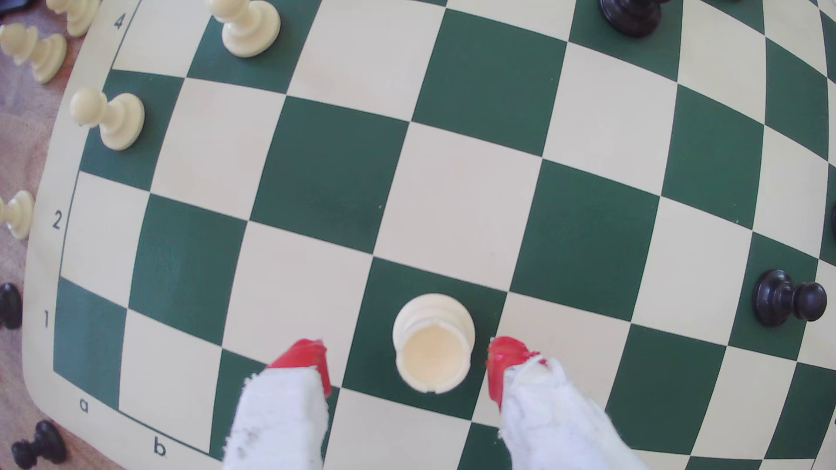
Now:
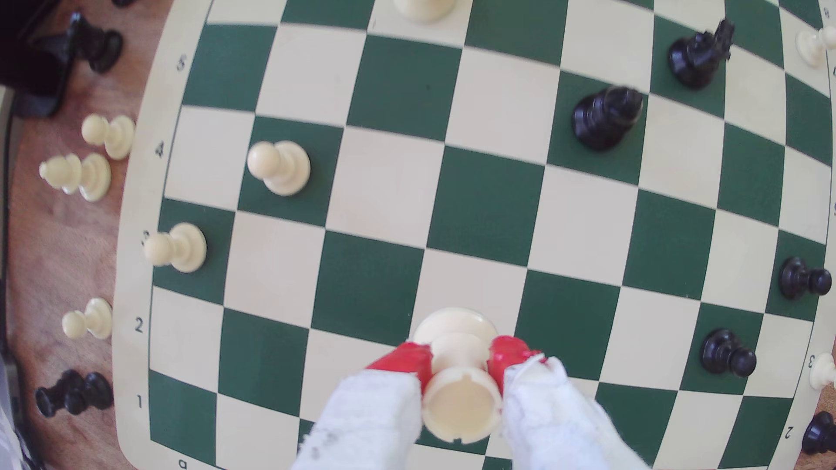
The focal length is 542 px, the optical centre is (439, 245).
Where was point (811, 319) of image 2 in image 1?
out of view
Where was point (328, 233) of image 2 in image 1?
[289, 99]
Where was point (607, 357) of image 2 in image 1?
[642, 289]
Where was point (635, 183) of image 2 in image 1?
[673, 78]
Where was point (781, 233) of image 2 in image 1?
[831, 168]
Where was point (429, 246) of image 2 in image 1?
[415, 119]
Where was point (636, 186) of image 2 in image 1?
[675, 82]
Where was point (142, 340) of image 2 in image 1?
[58, 238]
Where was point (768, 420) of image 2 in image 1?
[820, 398]
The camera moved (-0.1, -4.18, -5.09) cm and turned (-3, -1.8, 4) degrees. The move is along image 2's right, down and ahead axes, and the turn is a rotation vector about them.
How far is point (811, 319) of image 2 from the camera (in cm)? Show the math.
Same point in image 1: out of view, so can't triangulate
Depth by eye ≈ 19.2 cm
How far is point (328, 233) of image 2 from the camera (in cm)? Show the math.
Same point in image 1: (289, 99)
Lens distortion: too large to triangulate
Depth by eye ≈ 19.4 cm
